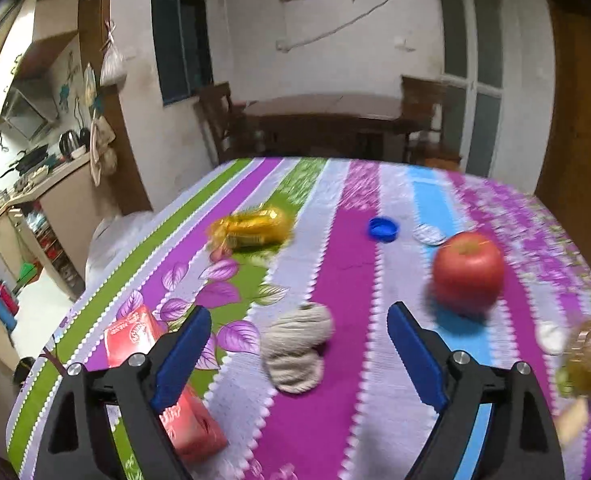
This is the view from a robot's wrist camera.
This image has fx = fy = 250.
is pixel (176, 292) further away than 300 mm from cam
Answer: No.
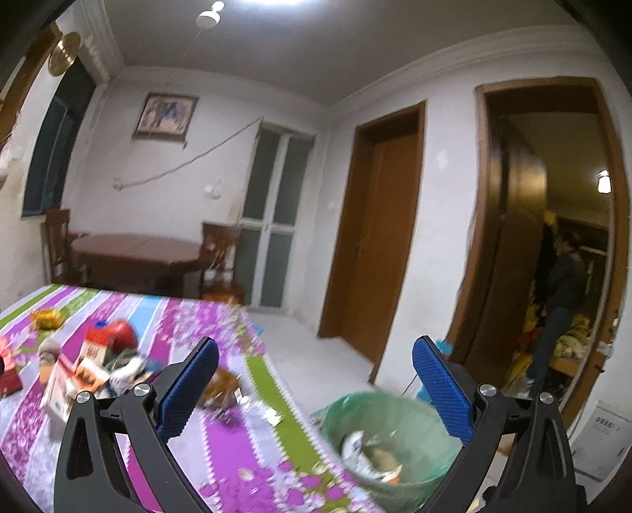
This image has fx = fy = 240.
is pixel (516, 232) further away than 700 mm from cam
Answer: Yes.
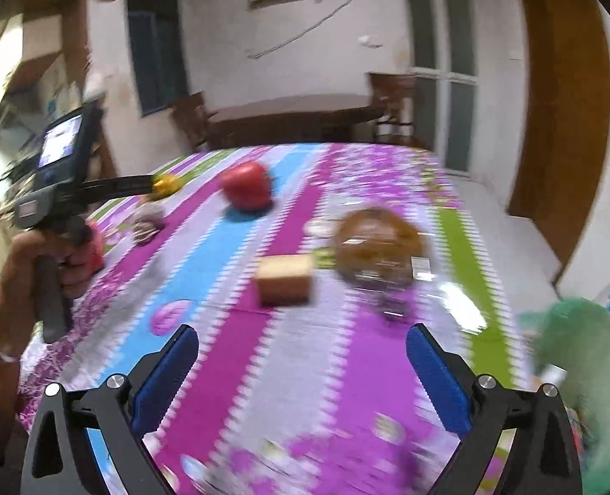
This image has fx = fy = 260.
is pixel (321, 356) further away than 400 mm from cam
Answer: No.
